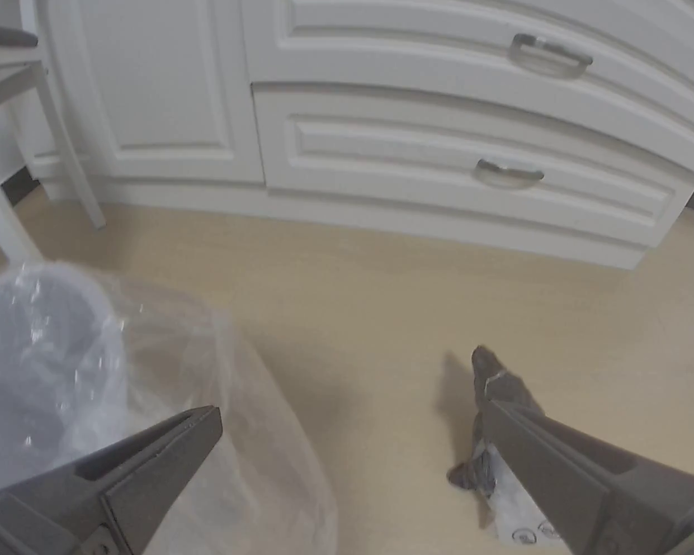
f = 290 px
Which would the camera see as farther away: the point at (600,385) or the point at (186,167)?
point at (186,167)
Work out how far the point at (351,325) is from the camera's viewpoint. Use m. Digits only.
0.403
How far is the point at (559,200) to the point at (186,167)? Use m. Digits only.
0.674
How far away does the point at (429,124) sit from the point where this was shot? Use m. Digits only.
0.370
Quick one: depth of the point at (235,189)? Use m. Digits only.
0.522
